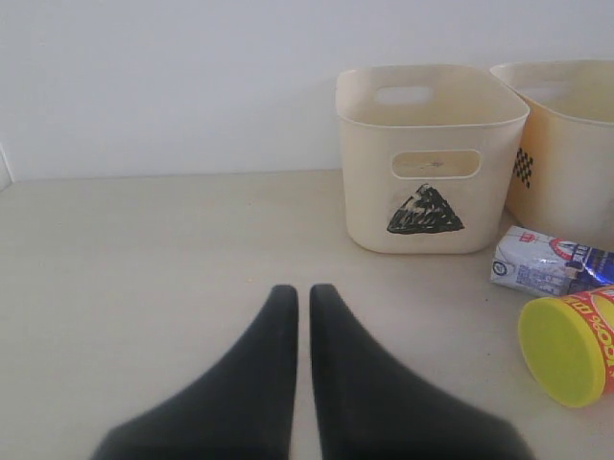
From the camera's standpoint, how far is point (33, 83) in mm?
625

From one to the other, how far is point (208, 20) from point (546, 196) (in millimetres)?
429

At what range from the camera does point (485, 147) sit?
0.40 m

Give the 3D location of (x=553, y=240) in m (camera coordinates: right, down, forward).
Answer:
(0.212, 0.027, 0.406)

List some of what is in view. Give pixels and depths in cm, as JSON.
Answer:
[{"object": "white-blue carton", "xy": [542, 264], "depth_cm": 39.5}, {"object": "triangle bin", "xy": [432, 163], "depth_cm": 49.4}]

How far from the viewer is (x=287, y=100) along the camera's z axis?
632 millimetres

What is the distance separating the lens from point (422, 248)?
46.7 centimetres

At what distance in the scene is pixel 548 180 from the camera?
0.45 metres

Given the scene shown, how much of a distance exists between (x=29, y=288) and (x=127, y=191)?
20.8cm

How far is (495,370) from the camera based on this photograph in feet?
1.14

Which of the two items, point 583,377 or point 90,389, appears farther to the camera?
point 90,389

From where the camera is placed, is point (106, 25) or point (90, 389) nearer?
point (90, 389)

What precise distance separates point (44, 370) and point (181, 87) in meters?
0.39

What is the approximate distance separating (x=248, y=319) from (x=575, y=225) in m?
0.31

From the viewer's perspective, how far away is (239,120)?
646mm

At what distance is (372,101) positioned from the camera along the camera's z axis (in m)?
0.63

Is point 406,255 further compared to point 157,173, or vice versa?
point 157,173

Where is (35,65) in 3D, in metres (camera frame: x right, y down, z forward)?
(-0.346, -0.183, 0.613)
